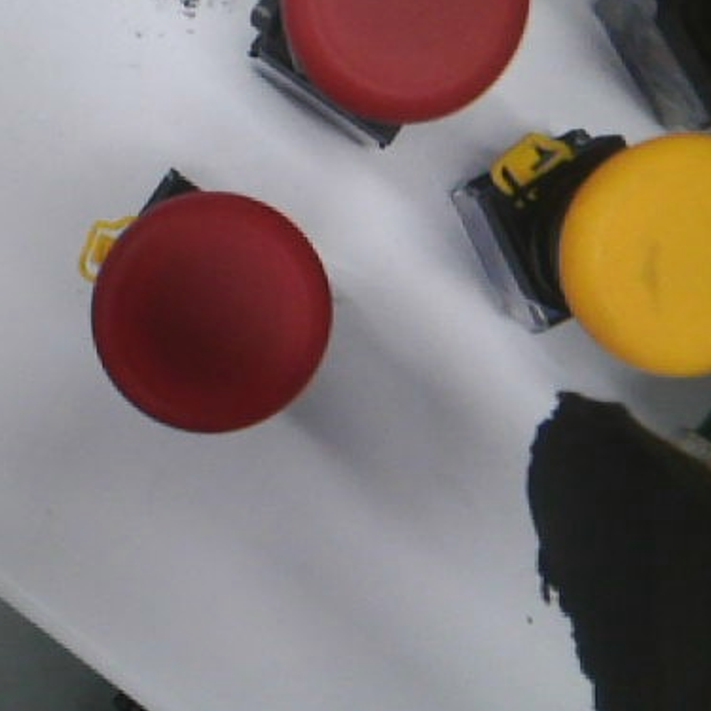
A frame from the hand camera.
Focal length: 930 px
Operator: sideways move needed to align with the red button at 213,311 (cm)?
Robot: 0.2 centimeters left
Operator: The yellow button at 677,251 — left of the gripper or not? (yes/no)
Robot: No
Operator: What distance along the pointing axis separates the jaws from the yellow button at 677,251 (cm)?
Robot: About 4.0 centimeters
